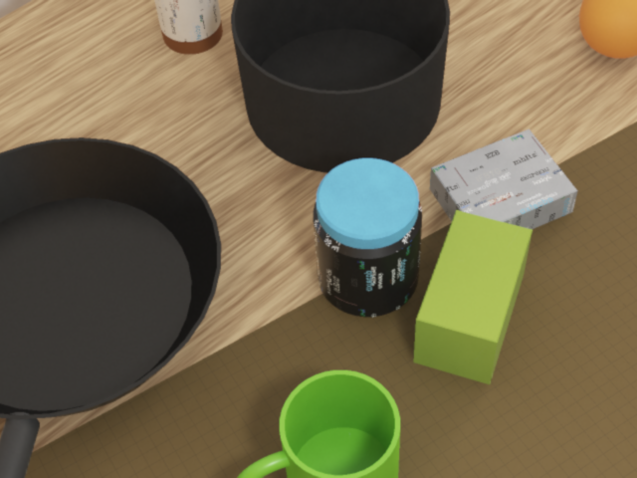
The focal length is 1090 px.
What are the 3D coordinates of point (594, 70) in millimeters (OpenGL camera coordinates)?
(237, 145, -928)

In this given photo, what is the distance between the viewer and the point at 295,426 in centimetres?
69.8

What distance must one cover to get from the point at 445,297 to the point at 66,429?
27.4cm

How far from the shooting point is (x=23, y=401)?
761 millimetres

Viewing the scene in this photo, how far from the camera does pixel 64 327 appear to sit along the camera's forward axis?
0.795m

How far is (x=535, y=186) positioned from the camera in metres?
0.821

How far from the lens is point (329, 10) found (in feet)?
3.105

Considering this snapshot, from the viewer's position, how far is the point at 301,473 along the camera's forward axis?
651 millimetres

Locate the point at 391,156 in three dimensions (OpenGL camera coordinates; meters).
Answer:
(0.058, 0.066, -0.870)

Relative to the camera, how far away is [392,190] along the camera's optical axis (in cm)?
73.4

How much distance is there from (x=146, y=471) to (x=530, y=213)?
0.334 metres

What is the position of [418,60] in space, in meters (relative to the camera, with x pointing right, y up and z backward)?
(0.086, 0.154, -0.938)

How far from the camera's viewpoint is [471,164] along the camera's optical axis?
0.836 m

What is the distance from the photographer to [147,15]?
990mm

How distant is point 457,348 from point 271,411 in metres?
0.135

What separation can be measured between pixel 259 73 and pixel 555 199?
0.241 metres
